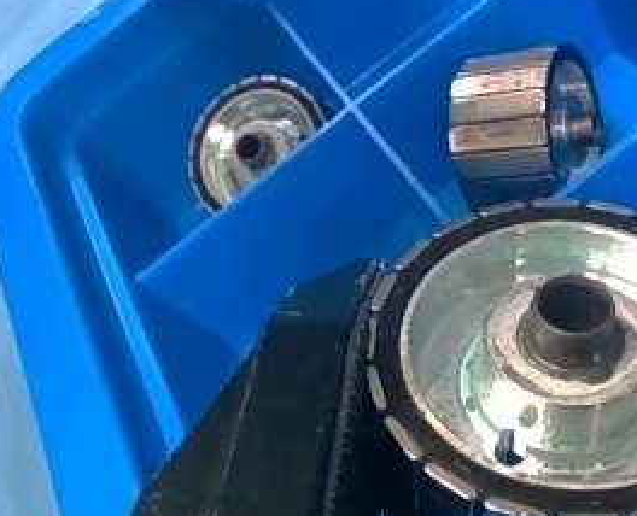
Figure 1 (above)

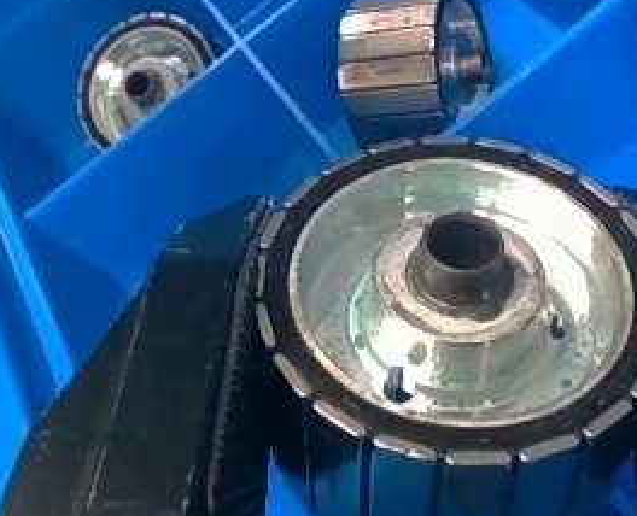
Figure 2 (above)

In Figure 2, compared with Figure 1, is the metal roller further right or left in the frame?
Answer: Left
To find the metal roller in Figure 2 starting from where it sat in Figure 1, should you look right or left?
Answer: Left
